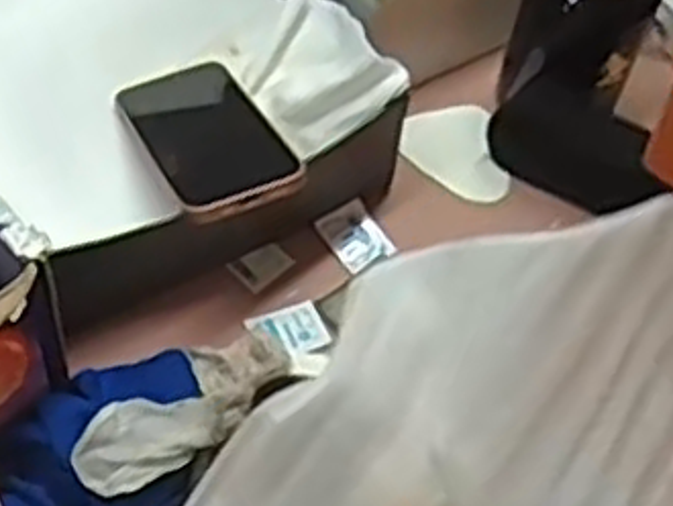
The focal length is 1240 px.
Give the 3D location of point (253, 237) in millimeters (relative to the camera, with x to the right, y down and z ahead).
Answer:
(-52, -9, 786)

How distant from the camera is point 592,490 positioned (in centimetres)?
42.9

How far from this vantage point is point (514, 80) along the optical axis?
0.87m

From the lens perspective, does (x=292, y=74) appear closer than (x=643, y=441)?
No

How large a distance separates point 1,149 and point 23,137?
1.7cm

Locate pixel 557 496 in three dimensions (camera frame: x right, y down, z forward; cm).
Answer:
(7.3, 8.2, 42.6)

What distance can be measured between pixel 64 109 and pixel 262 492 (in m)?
0.44

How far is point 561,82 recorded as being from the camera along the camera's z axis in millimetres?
821

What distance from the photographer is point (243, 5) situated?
2.662ft

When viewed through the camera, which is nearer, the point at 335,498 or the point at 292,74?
the point at 335,498

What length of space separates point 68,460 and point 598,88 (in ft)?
1.32

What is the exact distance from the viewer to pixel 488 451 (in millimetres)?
419

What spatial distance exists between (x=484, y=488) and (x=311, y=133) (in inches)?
14.96

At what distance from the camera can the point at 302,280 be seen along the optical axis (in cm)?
79.4

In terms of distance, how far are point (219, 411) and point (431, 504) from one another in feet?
0.96

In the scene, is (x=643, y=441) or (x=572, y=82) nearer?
(x=643, y=441)

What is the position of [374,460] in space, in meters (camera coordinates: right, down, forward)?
(0.012, 0.069, 0.417)

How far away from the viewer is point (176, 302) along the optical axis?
784 millimetres

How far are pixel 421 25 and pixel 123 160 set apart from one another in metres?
0.23

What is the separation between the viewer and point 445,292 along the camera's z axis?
416 mm

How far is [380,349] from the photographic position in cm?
41.6
